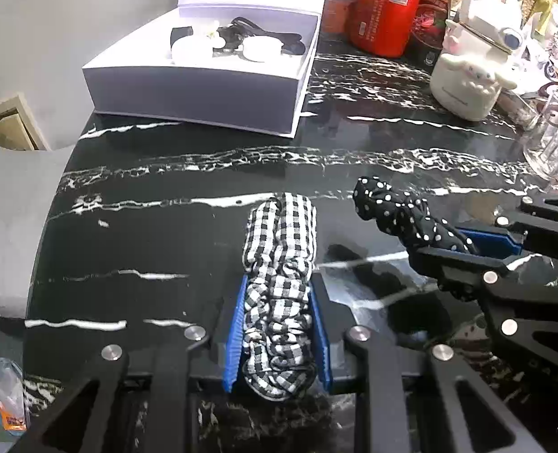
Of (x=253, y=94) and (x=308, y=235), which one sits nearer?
(x=308, y=235)

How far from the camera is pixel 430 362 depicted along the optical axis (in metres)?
0.066

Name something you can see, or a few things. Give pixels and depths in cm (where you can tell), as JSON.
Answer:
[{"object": "white figurine jar", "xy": [471, 70], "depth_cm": 21.9}, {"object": "clear glass", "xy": [557, 138]}, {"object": "black-and-white checked scrunchie", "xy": [280, 251], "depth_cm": 11.9}, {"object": "black marble table", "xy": [179, 197], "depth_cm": 19.2}, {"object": "red container", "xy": [385, 16], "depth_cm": 30.8}, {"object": "polka-dot scrunchie", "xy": [399, 213], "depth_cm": 13.7}]

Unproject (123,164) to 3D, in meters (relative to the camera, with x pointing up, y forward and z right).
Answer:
(0.051, 0.206, -0.133)

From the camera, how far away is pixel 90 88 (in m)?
0.212

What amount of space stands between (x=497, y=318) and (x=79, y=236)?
25.4 cm

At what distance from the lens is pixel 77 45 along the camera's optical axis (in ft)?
1.369

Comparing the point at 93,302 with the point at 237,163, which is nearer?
the point at 93,302

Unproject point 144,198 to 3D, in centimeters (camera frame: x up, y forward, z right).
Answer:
(2.0, 19.0, -10.1)

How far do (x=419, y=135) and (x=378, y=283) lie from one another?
0.183 meters

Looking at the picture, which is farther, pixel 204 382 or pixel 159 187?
pixel 159 187

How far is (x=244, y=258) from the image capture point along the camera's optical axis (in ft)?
0.404

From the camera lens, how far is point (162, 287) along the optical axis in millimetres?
157

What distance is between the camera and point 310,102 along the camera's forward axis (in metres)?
0.269

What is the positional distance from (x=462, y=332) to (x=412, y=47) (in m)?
0.450

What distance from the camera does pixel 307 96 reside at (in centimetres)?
27.7

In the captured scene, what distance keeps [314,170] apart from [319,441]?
191 mm

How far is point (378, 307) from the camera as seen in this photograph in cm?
16.0
